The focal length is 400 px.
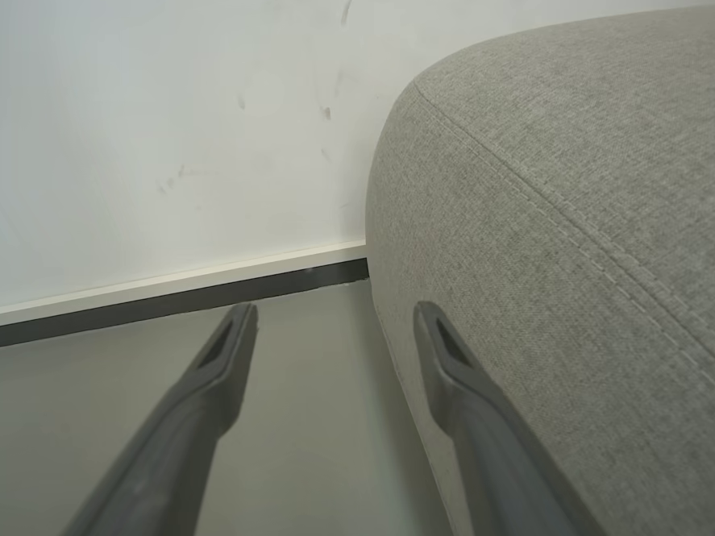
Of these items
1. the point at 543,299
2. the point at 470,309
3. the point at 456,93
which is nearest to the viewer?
the point at 543,299

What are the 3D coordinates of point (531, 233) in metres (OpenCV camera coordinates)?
(0.068, -0.013, 0.156)

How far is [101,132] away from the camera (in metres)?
0.41

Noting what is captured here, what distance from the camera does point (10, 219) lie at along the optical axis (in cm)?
44.2

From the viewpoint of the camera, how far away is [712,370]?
9.6cm

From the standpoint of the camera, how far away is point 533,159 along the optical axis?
17.1cm

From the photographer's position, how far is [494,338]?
161 millimetres

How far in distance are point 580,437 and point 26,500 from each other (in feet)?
1.73

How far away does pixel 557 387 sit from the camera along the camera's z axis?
0.13 meters

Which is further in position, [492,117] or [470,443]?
[492,117]

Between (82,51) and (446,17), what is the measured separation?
1.161ft

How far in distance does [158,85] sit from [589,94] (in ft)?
1.27

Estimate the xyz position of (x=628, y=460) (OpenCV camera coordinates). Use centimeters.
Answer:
(7.7, 5.5, 10.5)

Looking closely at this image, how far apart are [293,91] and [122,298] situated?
353 millimetres

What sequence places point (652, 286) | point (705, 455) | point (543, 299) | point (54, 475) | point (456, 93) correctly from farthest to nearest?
point (54, 475)
point (456, 93)
point (543, 299)
point (652, 286)
point (705, 455)

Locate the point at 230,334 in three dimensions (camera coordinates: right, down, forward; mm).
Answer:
(-32, 17, 95)

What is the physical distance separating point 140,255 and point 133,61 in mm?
230

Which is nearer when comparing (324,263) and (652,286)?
(652,286)

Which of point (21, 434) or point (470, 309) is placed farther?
point (21, 434)

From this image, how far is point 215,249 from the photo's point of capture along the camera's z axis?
0.52 metres

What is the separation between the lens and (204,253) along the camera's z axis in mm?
519

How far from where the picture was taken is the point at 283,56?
15.93 inches

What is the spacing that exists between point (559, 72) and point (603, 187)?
0.10 m
